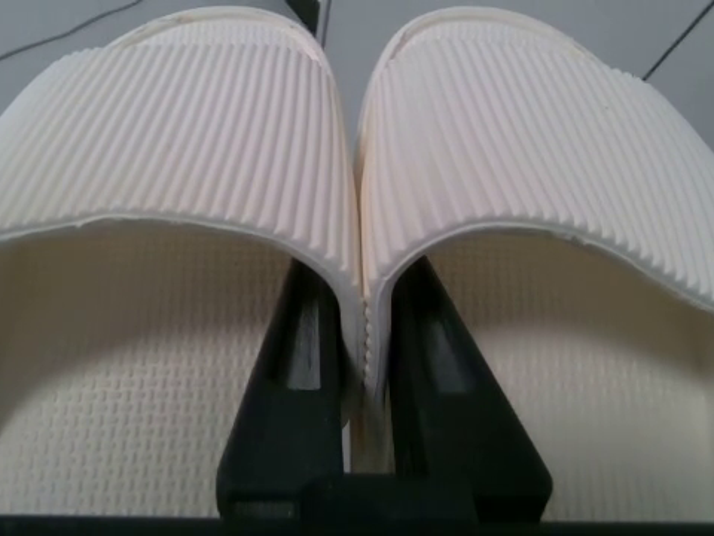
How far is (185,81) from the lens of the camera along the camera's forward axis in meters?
0.122

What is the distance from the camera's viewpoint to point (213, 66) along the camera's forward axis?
128mm

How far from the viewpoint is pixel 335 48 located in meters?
0.474

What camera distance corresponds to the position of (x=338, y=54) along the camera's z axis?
476 mm
